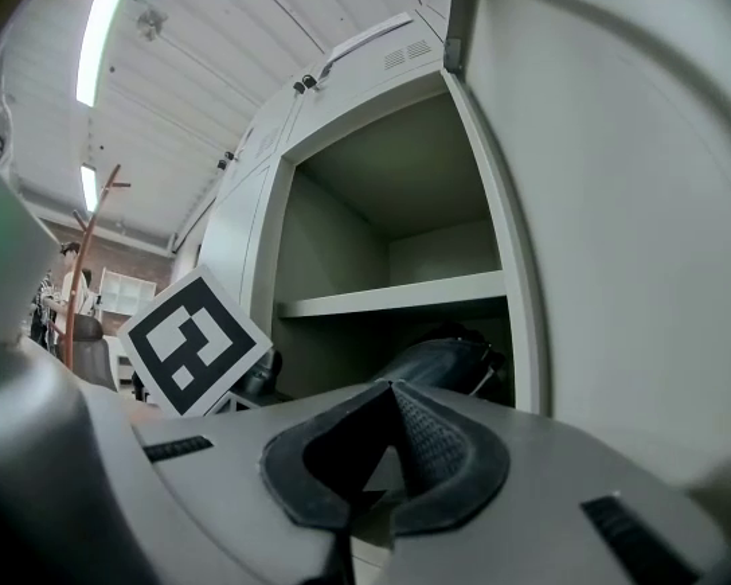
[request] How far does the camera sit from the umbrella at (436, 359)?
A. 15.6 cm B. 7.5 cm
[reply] A
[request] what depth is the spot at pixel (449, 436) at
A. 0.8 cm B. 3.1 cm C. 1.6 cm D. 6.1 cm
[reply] D
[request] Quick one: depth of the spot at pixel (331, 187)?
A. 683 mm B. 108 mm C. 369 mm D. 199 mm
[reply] C
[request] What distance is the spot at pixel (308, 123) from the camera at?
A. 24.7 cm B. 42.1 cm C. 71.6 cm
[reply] A
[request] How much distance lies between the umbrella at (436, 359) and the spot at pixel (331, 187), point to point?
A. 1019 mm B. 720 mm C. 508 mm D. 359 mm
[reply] D
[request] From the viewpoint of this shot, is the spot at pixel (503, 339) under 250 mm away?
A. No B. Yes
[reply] A
